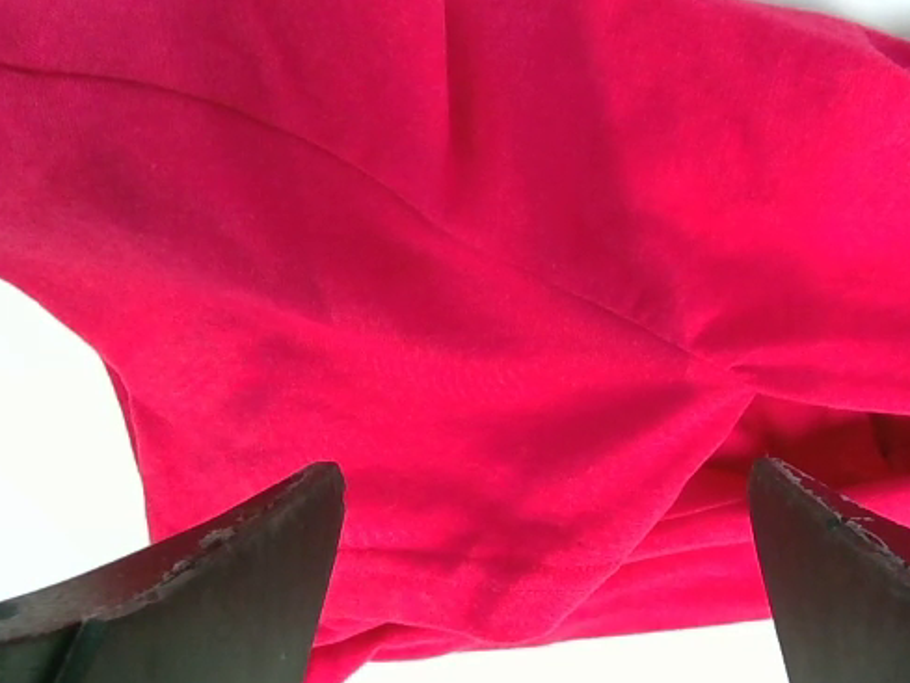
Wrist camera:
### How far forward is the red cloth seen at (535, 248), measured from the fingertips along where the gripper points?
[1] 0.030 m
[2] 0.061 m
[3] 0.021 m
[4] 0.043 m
4

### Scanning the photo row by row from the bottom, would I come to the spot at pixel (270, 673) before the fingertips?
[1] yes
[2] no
1

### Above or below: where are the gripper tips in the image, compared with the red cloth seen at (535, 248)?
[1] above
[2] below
2

